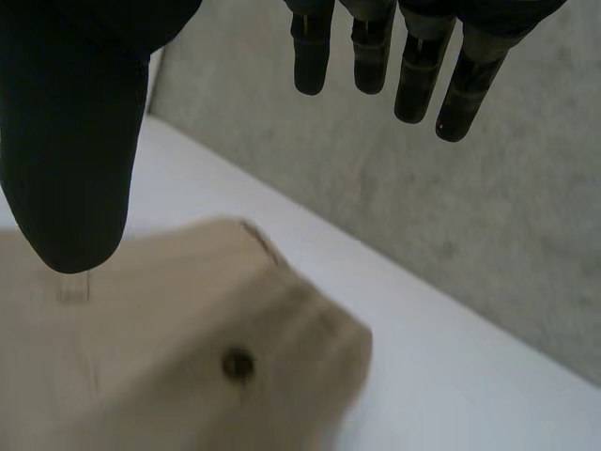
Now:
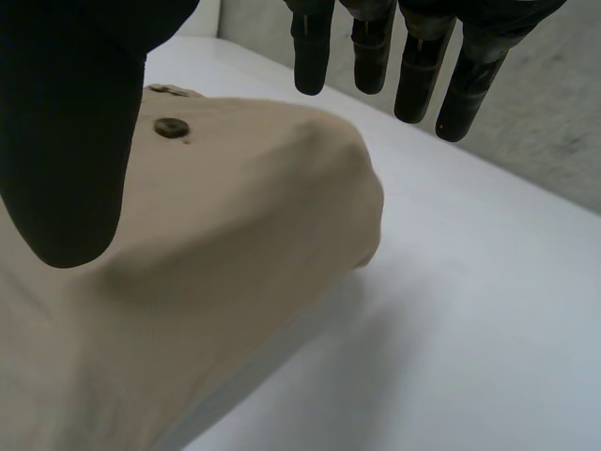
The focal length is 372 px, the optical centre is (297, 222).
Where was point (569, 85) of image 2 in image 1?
[451, 173]
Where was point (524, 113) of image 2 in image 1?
[416, 188]
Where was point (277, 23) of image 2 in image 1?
[218, 54]
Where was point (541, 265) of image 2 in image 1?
[403, 325]
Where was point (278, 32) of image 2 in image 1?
[218, 63]
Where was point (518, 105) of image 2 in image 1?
[412, 181]
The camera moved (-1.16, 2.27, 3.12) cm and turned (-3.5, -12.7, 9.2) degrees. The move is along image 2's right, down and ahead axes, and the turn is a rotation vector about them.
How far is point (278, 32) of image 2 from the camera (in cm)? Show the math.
Same point in image 1: (218, 63)
Lens distortion: small
Without the rotation = (218, 63) rotated by (3.5, 12.7, -9.2) degrees = (274, 49)
Parallax in y = 49 - 32 = 17 px
Pixels from centre = 49 - 222 = -173 px
Depth = (focal length * move down - pixels from centre * move ahead) / parallax = (372 * 2.27 - (-173) * 3.12) / 17 = (844.44 - (-539.76)) / 17 = 1384.2 / 17 = 81.4 cm
